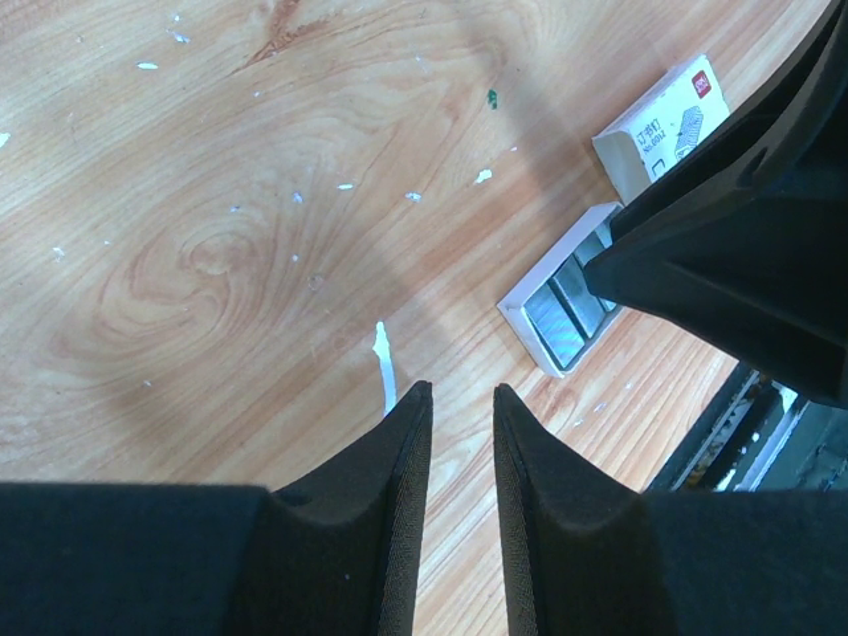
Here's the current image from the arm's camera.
Prompt: Are my finger tips less than 7 cm off from the small white box near [677, 113]? Format: JSON
Response: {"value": false}

